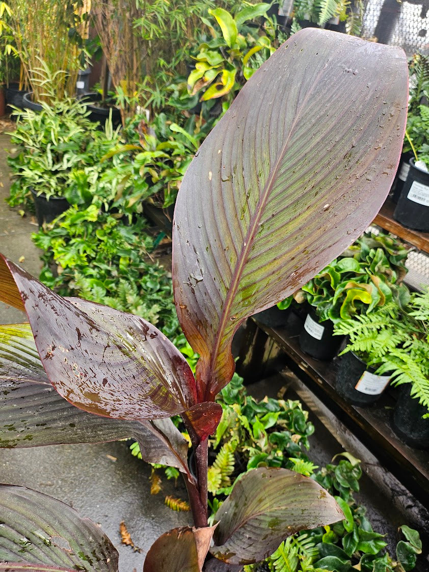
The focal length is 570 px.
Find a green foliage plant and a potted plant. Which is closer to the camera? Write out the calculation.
Green foliage plant: at (356, 279), depth ≈ 133.4 cm
Potted plant: at (52, 155), depth ≈ 233.3 cm
Comparison: 133.4 < 233.3
Answer: green foliage plant
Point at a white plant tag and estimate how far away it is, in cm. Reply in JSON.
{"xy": [372, 383], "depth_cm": 125.7}
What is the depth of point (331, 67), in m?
0.771
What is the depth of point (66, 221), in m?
1.941
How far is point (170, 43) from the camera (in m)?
2.403
